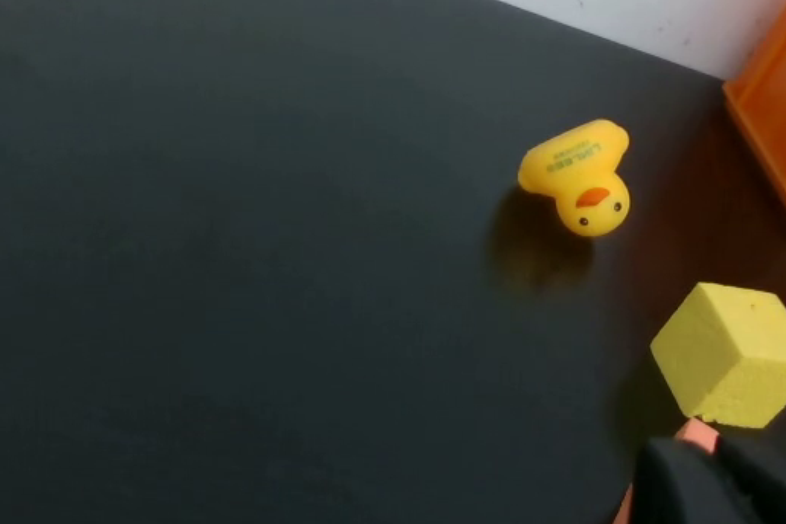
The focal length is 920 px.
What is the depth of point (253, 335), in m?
0.294
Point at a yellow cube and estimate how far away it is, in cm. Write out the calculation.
Position in the image: (733, 352)
Opposite edges: (681, 305), (783, 407)
Size in pixels = √((783 − 681)² + (407 − 305)²) = 144 px
Physical size ≈ 5.0 cm
Distance from the camera = focal length × physical size ÷ size in pixels = 920 × 5.0 ÷ 144 = 31.9 cm
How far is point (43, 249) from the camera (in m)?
0.292
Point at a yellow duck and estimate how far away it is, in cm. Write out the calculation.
Position in the image: (570, 168)
Opposite edges: (550, 138), (628, 208)
Size in pixels = √((628 − 550)² + (208 − 138)²) = 105 px
Physical size ≈ 4.5 cm
Distance from the camera = focal length × physical size ÷ size in pixels = 920 × 4.5 ÷ 105 = 39.4 cm
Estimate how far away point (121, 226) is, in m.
0.312
